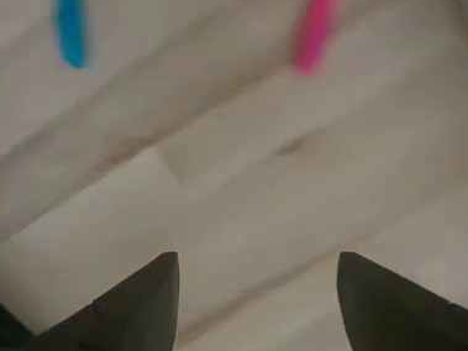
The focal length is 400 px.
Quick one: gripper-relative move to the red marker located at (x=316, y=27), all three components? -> 4.2 centimetres to the right, 6.9 centimetres up and 15.5 centimetres forward.
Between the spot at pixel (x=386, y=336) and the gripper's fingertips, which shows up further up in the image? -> The gripper's fingertips.
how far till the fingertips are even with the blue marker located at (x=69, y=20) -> 15.1 centimetres.
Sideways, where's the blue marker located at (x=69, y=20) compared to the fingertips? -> 9.9 centimetres to the left.
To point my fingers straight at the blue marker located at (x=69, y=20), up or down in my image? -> Up.
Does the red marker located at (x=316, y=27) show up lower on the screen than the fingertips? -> No.
